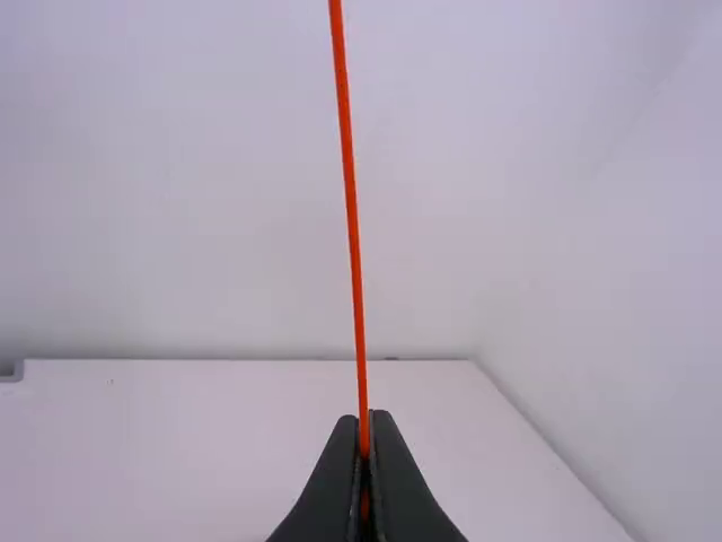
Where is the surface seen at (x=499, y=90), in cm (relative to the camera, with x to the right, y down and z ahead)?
(18.2, -24.7, 58.6)

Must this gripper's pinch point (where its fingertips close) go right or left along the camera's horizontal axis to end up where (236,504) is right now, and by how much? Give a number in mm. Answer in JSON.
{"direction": "left", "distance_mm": 123}

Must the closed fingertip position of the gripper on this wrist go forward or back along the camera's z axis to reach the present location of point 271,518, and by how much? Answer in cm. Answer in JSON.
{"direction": "forward", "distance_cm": 33.5}

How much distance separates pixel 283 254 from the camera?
561 millimetres

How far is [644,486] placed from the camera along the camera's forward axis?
68.8 cm

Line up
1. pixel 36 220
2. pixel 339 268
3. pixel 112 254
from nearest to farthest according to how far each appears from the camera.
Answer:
pixel 36 220 < pixel 112 254 < pixel 339 268

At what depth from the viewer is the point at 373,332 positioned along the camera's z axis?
748mm

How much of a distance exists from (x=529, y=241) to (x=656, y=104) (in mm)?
303

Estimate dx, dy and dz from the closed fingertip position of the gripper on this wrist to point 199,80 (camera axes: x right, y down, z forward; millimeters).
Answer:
(-150, -214, 308)

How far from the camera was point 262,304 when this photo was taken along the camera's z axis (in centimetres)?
59.0

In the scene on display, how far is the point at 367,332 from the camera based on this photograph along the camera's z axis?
0.739m

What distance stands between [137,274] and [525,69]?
549mm

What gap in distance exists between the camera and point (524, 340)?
0.876 m

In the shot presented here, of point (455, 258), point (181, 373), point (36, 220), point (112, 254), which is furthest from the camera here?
point (455, 258)

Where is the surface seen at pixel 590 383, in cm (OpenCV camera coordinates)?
(40.0, 18.8, 77.0)

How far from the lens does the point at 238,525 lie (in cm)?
41.0

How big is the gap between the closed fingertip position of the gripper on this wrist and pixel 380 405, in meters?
0.592

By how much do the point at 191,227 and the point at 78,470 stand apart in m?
0.251

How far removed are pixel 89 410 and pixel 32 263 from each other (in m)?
0.154

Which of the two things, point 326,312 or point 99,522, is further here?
point 326,312

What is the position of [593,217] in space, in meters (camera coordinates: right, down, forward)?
(0.420, -0.107, 0.798)

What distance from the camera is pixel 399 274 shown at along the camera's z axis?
2.291ft

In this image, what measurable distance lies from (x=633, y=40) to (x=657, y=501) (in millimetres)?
702

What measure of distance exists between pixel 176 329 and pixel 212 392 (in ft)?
0.297

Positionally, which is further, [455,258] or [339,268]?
[455,258]

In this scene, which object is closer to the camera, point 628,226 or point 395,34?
point 395,34

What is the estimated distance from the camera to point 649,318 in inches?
28.04
